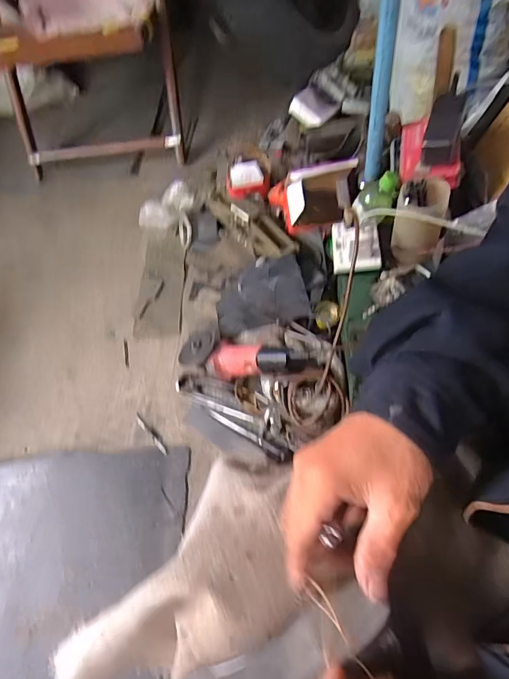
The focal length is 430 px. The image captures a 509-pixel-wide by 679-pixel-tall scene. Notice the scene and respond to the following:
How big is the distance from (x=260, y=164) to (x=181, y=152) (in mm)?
281

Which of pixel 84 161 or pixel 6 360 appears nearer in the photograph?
pixel 6 360

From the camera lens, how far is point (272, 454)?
0.766 m

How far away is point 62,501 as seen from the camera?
0.748 m

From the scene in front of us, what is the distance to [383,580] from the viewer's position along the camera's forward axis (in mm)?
242

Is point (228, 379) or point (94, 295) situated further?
point (94, 295)

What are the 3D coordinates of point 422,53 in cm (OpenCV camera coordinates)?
(29.1, -48.9, 82.2)

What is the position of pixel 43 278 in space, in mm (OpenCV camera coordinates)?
(-530, -143, 1072)

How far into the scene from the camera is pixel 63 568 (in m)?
0.677

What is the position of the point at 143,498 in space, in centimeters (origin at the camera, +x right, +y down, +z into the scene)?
(-21.1, 30.4, 76.3)

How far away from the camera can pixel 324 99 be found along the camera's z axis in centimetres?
106.3

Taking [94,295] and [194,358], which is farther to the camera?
[94,295]

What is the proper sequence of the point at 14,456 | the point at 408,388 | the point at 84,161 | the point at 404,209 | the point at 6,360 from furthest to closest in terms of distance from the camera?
the point at 84,161 > the point at 6,360 > the point at 14,456 > the point at 404,209 > the point at 408,388

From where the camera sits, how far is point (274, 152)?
1163mm

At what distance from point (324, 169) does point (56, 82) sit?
0.952m

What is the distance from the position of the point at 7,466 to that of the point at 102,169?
86.8 centimetres

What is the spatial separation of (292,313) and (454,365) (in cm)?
60.6

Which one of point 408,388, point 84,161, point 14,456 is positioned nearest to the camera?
point 408,388

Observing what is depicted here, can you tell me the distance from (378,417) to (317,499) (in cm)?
6.6

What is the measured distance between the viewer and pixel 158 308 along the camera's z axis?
40.62 inches

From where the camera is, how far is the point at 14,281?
3.530 ft

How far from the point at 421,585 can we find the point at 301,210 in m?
0.730

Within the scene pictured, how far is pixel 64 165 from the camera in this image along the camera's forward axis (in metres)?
1.250
